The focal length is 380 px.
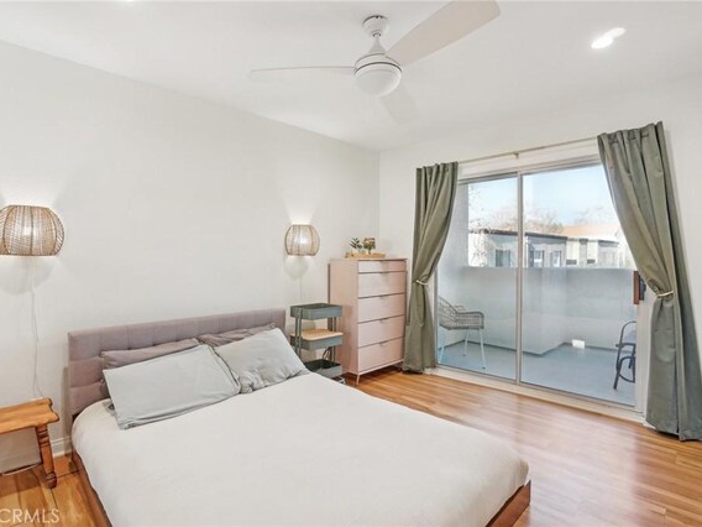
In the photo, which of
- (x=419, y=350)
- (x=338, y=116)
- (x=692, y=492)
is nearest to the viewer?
(x=692, y=492)

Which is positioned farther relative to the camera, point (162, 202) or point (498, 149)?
point (498, 149)

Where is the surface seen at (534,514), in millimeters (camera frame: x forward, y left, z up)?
(1980, -935, -1278)

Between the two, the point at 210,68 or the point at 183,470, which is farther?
the point at 210,68

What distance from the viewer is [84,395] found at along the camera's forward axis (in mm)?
2372

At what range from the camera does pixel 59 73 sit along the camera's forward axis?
247 centimetres

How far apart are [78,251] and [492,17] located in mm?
2783

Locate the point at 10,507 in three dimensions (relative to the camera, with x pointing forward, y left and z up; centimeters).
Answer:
(197, 180, -129)

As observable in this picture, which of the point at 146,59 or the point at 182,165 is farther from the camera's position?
the point at 182,165

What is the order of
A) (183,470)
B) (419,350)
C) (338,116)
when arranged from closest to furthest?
(183,470), (338,116), (419,350)

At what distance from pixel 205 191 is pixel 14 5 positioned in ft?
5.06

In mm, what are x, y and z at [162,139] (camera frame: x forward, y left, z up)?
(2944, 1472, 968)

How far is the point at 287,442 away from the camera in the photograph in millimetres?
1856

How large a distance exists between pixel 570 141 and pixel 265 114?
274 cm

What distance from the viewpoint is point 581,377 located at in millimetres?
3566

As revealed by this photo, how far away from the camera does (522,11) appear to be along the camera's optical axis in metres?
2.07

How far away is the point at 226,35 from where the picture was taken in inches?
88.4

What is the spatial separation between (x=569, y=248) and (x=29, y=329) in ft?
13.8

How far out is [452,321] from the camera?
14.3 feet

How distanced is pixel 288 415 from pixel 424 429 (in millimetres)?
762

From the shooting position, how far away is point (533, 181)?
146 inches

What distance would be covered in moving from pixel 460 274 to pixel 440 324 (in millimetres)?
641

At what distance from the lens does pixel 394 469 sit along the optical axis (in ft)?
5.34
